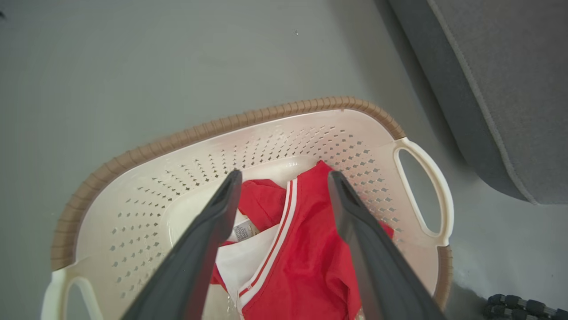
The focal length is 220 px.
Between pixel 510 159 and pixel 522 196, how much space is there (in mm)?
64

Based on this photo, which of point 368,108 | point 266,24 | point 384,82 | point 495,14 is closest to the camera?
point 368,108

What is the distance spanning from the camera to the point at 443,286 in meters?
0.199

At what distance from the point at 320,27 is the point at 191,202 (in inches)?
15.64

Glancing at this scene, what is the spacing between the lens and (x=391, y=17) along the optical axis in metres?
0.475

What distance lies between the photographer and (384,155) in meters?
0.240

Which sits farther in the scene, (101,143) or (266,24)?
(266,24)

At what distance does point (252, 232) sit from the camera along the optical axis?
0.273m

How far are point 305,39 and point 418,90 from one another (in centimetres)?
26.4

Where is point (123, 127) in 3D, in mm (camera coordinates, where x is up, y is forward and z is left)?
(58, 282, 218)

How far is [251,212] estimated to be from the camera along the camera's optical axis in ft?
0.891

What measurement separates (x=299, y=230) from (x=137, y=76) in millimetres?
309

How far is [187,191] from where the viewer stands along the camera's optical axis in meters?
0.255

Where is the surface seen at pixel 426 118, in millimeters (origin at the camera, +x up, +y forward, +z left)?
(109, 440, -295)

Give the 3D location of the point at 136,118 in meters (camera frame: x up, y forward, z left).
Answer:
(0.072, 0.289, 0.203)

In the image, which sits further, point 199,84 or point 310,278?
point 199,84

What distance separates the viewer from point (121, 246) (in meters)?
0.170

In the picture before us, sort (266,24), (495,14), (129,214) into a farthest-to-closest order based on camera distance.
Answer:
(266,24) → (495,14) → (129,214)

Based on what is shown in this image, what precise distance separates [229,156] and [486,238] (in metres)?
0.557

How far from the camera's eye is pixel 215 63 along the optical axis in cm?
33.7

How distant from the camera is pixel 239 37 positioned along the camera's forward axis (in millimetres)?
355

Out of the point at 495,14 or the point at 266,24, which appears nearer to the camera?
the point at 495,14

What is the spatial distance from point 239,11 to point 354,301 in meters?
0.456
